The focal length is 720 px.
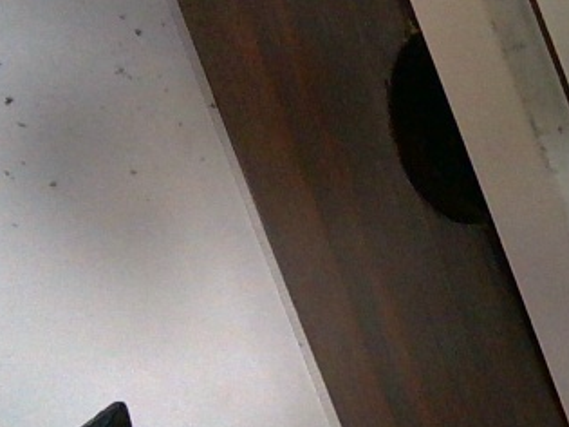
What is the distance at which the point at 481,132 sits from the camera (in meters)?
0.090

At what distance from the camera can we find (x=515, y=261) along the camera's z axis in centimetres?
9.0

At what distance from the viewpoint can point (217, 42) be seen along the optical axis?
8.99 inches

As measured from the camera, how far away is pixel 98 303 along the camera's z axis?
22.2 centimetres

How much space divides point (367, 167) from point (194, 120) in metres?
0.095

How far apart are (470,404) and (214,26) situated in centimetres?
13.6

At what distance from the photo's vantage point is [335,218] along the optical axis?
18.9 centimetres

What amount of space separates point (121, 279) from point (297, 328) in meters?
0.059

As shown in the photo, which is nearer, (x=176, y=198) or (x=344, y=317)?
(x=344, y=317)

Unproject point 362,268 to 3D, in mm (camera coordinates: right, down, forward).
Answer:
(20, 14, 184)

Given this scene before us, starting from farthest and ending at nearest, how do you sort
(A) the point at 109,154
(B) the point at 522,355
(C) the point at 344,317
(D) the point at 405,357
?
(A) the point at 109,154, (C) the point at 344,317, (D) the point at 405,357, (B) the point at 522,355

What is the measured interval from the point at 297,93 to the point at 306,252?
0.162 feet

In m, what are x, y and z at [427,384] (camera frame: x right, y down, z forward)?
(0.035, 0.042, 0.171)

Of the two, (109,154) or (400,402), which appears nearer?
(400,402)

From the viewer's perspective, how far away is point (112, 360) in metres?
0.219

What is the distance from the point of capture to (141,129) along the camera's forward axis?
24.0 cm

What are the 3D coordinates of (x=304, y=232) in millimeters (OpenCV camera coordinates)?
(6, 6, 210)

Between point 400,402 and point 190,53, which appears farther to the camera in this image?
point 190,53

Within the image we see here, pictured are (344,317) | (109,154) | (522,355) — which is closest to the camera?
(522,355)

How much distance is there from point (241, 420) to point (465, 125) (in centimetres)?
16.1

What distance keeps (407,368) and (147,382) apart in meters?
0.086

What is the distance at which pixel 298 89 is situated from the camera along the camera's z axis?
186 millimetres

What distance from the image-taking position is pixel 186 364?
0.227 m
